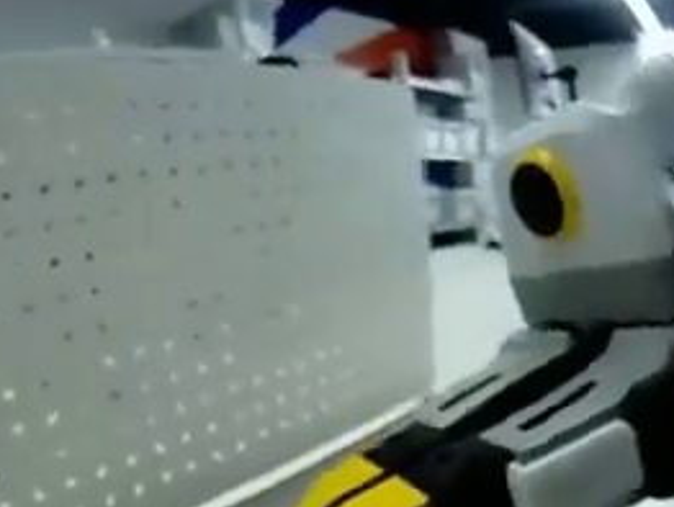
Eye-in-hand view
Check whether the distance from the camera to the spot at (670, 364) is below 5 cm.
no
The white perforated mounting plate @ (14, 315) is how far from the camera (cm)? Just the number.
30.5
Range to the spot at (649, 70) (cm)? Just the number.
14.4
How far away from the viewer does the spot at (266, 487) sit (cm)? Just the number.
45.2
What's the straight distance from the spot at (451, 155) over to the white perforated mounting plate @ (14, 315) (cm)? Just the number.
415.9
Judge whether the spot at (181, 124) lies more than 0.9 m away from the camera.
no
